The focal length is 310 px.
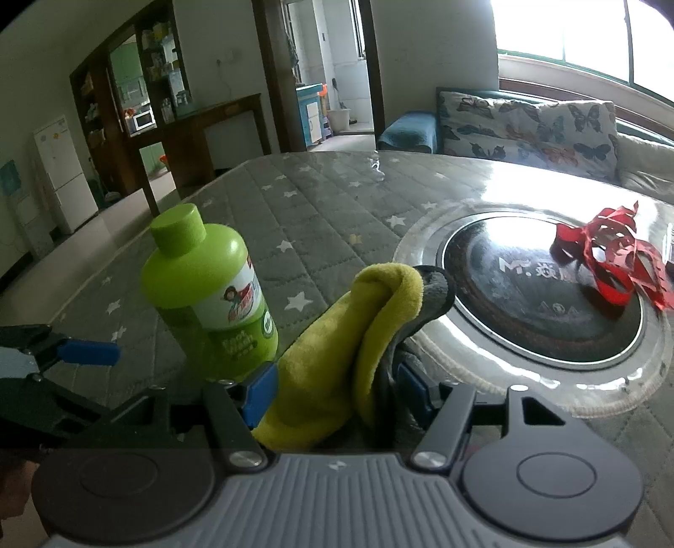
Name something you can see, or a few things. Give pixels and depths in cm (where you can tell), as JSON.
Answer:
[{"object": "round black glass cooktop", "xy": [543, 304]}, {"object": "yellow cloth", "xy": [358, 350], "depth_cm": 15.4}]

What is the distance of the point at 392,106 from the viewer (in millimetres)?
1719

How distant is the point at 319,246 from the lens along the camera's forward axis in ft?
1.06

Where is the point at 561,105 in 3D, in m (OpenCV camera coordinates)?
(1.217, -1.012, 1.134)

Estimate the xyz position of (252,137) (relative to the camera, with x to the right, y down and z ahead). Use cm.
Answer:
(-64.2, -118.9, 214.6)

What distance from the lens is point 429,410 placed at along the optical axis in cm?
9.1

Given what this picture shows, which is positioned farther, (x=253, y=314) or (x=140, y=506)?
(x=253, y=314)

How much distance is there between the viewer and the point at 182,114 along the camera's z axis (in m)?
1.98

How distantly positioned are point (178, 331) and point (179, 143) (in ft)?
9.32

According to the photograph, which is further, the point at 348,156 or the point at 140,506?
the point at 348,156

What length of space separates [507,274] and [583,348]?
10.2 cm

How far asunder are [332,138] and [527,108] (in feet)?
8.30

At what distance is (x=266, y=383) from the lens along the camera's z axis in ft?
0.38

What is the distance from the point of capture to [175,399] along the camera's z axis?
8.2 cm

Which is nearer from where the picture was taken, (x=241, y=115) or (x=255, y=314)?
(x=255, y=314)

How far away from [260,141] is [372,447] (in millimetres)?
2432

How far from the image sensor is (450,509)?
4.0cm

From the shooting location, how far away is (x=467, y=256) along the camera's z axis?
0.28 meters
